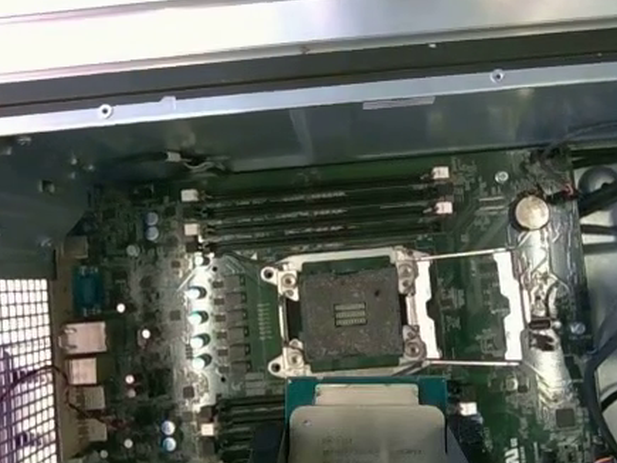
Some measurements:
depth offset point (407, 365) relative to point (499, 77): 0.14 metres
point (526, 364) camera distance: 0.33 metres
camera-to-point (380, 328) distance: 0.33 metres
